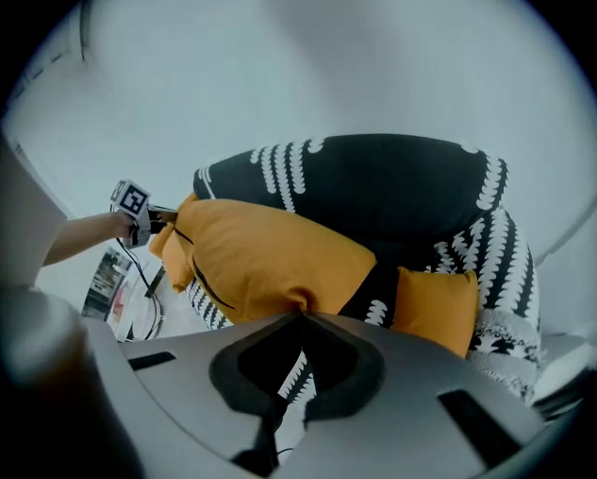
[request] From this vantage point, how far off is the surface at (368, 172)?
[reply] 0.309 m
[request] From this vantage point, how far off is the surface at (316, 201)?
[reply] 0.447 m
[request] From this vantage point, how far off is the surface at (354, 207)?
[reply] 0.386 m
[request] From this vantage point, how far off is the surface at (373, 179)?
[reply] 0.311 m
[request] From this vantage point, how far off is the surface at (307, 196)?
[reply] 0.455 m
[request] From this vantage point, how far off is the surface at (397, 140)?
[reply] 0.240 m
